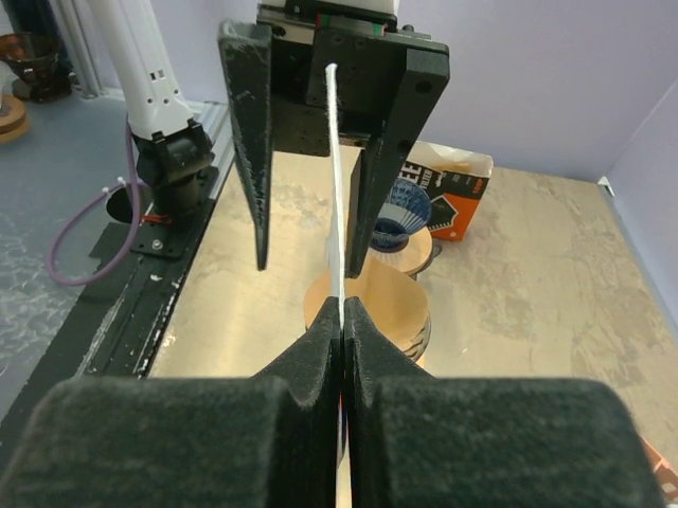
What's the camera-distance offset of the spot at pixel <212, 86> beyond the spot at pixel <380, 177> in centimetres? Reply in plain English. Depth difference is 58.6 centimeters.
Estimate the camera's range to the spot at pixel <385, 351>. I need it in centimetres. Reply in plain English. Its depth is about 9.3 centimeters.
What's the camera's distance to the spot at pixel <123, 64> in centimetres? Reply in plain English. Its depth is about 44.2 centimeters.
